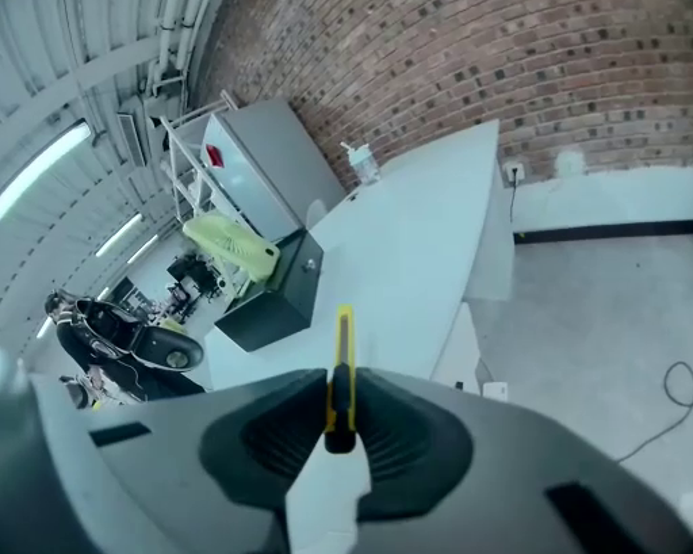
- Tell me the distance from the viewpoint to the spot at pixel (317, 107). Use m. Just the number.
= 1.118
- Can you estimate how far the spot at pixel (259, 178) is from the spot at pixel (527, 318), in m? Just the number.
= 1.556
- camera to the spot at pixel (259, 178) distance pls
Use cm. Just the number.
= 103.6
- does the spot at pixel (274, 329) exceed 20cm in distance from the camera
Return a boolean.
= true
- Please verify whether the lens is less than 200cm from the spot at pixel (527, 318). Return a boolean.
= true
